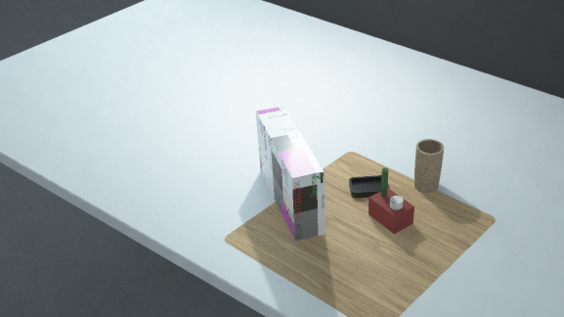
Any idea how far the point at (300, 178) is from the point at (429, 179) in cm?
26.6 centimeters
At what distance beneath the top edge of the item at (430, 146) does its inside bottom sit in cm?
7.9 centimeters
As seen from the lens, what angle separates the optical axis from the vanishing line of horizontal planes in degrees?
35 deg
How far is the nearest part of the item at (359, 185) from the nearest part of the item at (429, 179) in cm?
4.8 centimeters
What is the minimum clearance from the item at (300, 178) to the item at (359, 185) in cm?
7.7 centimeters
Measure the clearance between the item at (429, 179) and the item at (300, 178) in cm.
19.1 centimeters
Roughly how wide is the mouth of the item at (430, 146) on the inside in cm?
4.0 centimeters
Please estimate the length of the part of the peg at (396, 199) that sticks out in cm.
1.2 centimeters
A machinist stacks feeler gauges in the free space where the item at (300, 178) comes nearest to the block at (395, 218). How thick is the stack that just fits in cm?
8.6 centimeters
